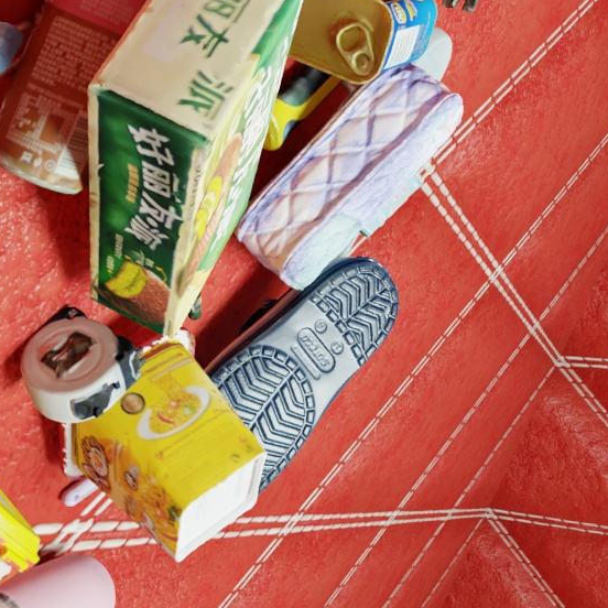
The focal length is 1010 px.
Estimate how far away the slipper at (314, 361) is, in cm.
85.8
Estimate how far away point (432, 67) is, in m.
0.863
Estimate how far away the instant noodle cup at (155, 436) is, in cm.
70.3
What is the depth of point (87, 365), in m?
0.623
